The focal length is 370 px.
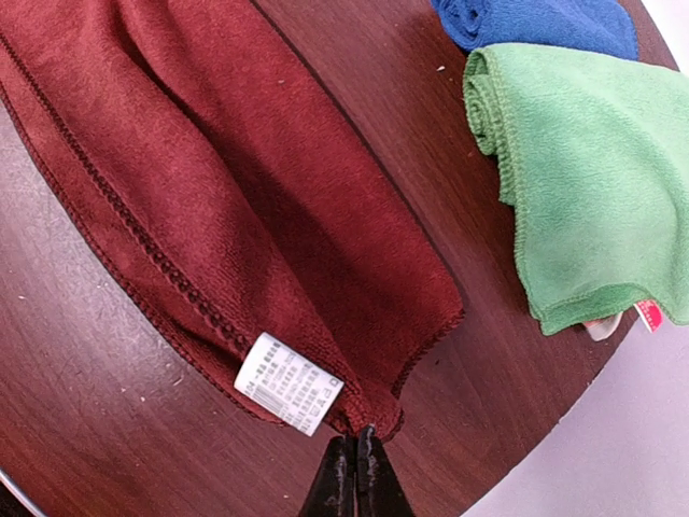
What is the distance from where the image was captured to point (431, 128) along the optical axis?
0.187 metres

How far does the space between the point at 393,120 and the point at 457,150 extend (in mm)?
40

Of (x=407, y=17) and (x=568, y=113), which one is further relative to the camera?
(x=407, y=17)

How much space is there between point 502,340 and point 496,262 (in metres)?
0.048

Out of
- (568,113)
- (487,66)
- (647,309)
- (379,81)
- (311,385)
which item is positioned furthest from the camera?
(647,309)

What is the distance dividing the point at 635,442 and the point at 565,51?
0.274 metres

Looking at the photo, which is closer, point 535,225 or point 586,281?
point 535,225

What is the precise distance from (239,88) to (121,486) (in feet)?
0.767

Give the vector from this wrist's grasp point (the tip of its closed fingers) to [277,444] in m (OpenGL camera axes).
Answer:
(-0.041, -0.047, -0.085)

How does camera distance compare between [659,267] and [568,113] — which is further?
[659,267]

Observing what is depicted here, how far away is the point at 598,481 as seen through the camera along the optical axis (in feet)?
0.604

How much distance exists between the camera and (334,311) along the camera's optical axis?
0.574 ft

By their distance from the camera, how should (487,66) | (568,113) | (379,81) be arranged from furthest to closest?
(379,81) > (487,66) > (568,113)

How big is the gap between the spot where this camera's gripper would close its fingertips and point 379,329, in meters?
0.090

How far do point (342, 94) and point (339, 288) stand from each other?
0.099 m

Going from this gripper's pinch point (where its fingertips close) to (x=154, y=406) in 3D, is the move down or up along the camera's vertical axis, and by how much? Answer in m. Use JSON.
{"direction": "down", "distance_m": 0.024}

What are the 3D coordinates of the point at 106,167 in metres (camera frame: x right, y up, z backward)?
(-0.116, 0.042, -0.144)

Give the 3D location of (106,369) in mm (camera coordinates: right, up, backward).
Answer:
(-127, -59, -155)

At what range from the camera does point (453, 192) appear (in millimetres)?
192

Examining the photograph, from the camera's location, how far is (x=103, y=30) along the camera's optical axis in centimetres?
13.8

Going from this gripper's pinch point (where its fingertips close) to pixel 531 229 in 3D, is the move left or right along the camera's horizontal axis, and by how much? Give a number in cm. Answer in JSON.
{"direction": "right", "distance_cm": 8.7}

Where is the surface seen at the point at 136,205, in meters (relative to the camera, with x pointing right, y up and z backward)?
(-0.097, 0.023, -0.146)

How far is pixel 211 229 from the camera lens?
0.490ft

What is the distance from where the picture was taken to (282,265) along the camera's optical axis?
160 mm

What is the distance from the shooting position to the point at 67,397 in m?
0.149

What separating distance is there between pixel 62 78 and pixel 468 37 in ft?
0.716

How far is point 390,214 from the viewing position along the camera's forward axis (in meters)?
0.178
